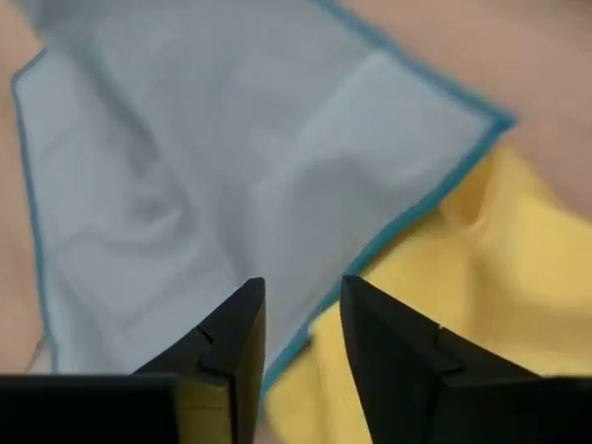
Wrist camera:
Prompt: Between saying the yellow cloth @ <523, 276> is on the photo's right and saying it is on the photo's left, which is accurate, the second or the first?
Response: The first

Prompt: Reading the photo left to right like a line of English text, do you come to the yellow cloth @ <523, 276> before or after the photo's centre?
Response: After

